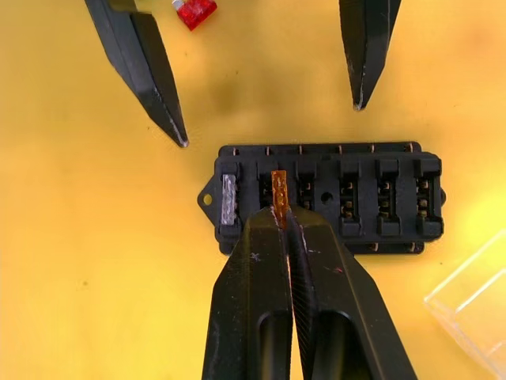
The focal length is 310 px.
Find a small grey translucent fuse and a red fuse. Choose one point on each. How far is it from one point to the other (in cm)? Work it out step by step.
Small grey translucent fuse: pixel (229, 178), depth ≈ 13.3 cm
Red fuse: pixel (192, 11), depth ≈ 15.7 cm
Gap in the image plane ≈ 8.8 cm
Depth gap = 15.7 − 13.3 = 2.4 cm
Straight-line distance = √(gap in the image plane² + depth gap²) = √(8.8² + 2.4²) = 9.1 cm
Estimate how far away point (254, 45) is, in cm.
15.6
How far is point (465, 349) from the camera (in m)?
0.14
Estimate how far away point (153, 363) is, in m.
0.15
